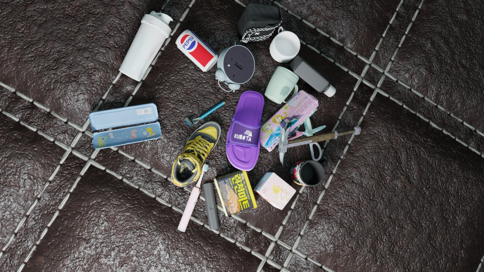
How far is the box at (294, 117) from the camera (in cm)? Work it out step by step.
Edges: (261, 145), (313, 96)
Physical size ≈ 23.7 cm
Apparent size = √((313 − 261)² + (145 − 96)²) = 71 px
Focal length ≈ 350 px
Depth = focal length × physical size / apparent size = 350 × 23.7 / 71 = 116.8 cm
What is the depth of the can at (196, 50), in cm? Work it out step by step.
Edges: (179, 34), (213, 66)
Physical size ≈ 14.7 cm
Apparent size = √((213 − 179)² + (66 − 34)²) = 47 px
Depth = focal length × physical size / apparent size = 350 × 14.7 / 47 = 109.5 cm
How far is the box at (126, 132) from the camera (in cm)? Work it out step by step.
Edges: (92, 136), (160, 125)
Physical size ≈ 21.5 cm
Apparent size = √((160 − 92)² + (136 − 125)²) = 69 px
Depth = focal length × physical size / apparent size = 350 × 21.5 / 69 = 109.1 cm
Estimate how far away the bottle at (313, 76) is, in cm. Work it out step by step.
Edges: (291, 60), (333, 95)
Physical size ≈ 18.1 cm
Apparent size = √((333 − 291)² + (95 − 60)²) = 55 px
Depth = focal length × physical size / apparent size = 350 × 18.1 / 55 = 115.2 cm
